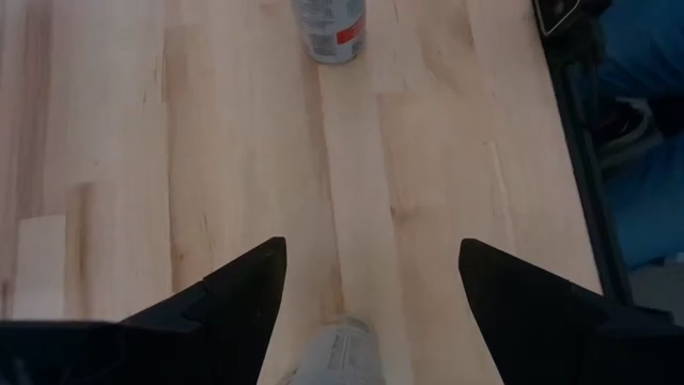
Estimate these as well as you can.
I need to center on the silver can. Shift left or right?
left
How much higher or lower than the tool line is the silver can, as seen by the wrist camera in cm? Count down as positive.
-8.9
Estimate how much forward motion is left before the fingertips come level with the silver can. I need it in cm.
17.7
